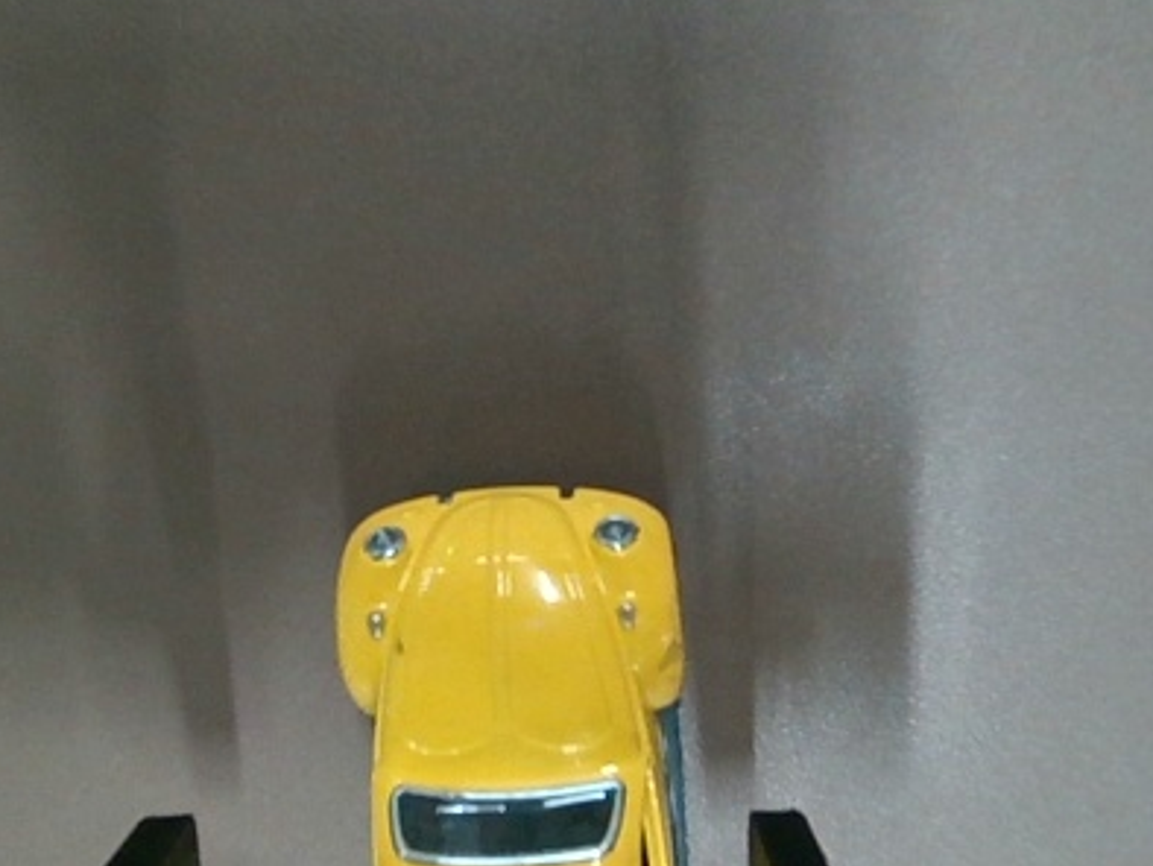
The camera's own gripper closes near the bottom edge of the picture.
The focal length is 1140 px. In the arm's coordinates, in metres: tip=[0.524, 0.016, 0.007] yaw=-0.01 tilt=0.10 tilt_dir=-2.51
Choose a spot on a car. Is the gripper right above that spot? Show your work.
Car: at (519, 811)
Where the gripper would land: (477, 843)
Offset right in the picture ≈ 0.010 m
Offset up in the picture ≈ 0.024 m
Picture right, in the arm's axes = (cos(yaw), sin(yaw)) = (cos(-0.01), sin(-0.01)) = (1.000, -0.010)
Picture up, in the arm's axes = (-sin(yaw), cos(yaw)) = (0.010, 1.000)
Move = offset right × picture right + offset up × picture up = 0.010 × (1.000, -0.010) + 0.024 × (0.010, 1.000) = (0.010, 0.024) m
New position = tip + move = (0.524, 0.016) + (0.010, 0.024) = (0.534, 0.040) m
Length of the move = √(0.010² + 0.024²) = 0.026 m
Lined up (within 0.02 m)? 0.026 ≥ 0.02, so no
